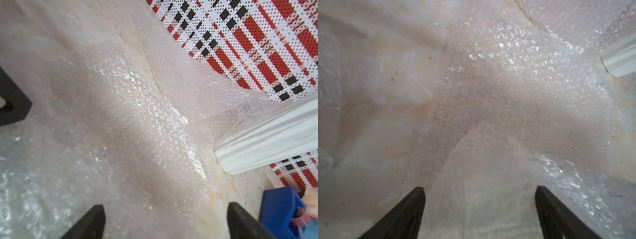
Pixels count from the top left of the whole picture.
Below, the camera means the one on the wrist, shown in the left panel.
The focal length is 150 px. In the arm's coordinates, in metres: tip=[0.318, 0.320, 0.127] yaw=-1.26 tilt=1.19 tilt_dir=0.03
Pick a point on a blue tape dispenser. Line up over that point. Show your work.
Blue tape dispenser: pixel (281, 213)
Going straight down, the gripper lands at: (108, 231)
Offset right in the image: about 0.350 m
Offset up in the image: about 0.047 m
Image right, in the arm's axes = (cos(yaw), sin(yaw)) = (cos(-1.26), sin(-1.26)) = (0.306, -0.952)
Image up, in the arm's axes = (-sin(yaw), cos(yaw)) = (0.952, 0.306)
Move = offset right * image right + offset up * image up = 0.350 * (0.306, -0.952) + 0.047 * (0.952, 0.306) = (0.152, -0.319) m
Target = tip + move = (0.318, 0.320) + (0.152, -0.319) = (0.470, 0.001) m
Length of the move = sqrt(0.152^2 + (-0.319)^2) = 0.353 m
Lined up before moving (within 0.02 m)? 0.353 >= 0.02, so no
